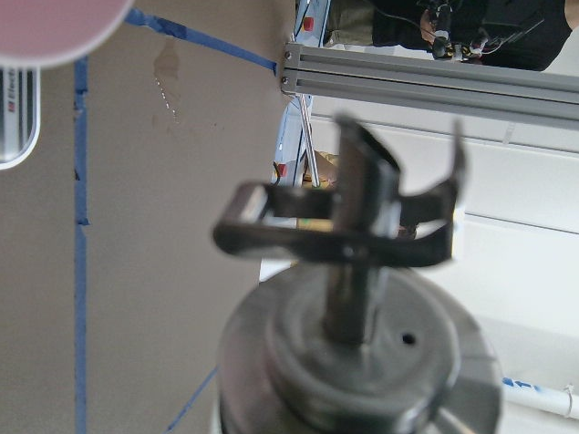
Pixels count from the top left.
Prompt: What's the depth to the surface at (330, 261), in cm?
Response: It's 13.6 centimeters away.

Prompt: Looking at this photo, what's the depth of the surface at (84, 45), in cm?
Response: The depth is 7.9 centimeters.

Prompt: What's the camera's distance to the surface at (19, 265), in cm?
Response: Depth: 22.3 centimeters.

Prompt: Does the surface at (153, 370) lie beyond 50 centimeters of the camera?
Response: no

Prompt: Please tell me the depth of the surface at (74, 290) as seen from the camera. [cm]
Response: Somewhere near 26.8 centimeters.

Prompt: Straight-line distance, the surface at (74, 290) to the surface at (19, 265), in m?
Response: Around 0.050 meters, point to point.

